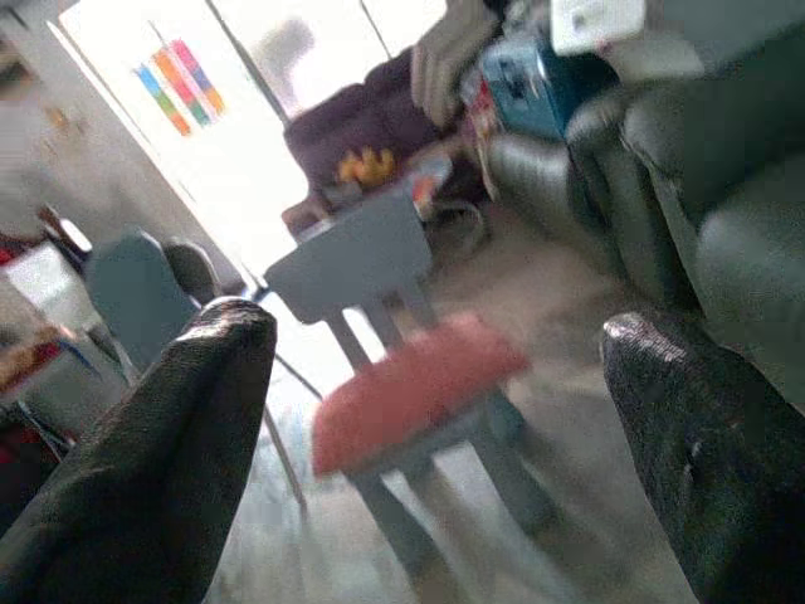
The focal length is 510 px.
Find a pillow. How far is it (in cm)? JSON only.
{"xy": [415, 391], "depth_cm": 90.9}
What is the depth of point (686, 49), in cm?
82.9
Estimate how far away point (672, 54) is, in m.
0.859
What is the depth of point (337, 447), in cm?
89.6
